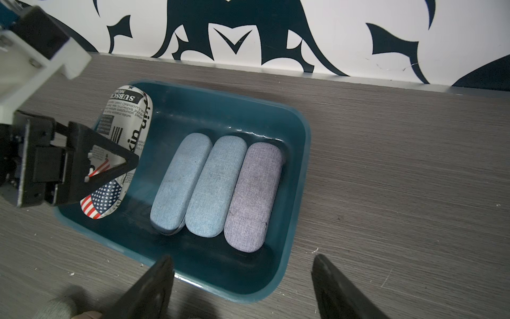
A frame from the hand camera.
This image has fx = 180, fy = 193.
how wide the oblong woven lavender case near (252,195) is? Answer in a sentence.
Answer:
Width-wise, the oblong woven lavender case near (252,195) comes in at 2.3 inches.
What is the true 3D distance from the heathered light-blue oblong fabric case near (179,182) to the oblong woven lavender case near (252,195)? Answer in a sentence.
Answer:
The direct distance between the heathered light-blue oblong fabric case near (179,182) and the oblong woven lavender case near (252,195) works out to 4.7 inches.
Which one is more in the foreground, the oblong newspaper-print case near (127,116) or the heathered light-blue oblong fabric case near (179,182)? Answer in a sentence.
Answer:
Of the oblong newspaper-print case near (127,116) and the heathered light-blue oblong fabric case near (179,182), the lower depth value goes to the oblong newspaper-print case.
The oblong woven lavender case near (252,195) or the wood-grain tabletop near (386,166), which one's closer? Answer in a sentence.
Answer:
Between the wood-grain tabletop and the oblong woven lavender case near (252,195), the one closer to the camera is the oblong woven lavender case.
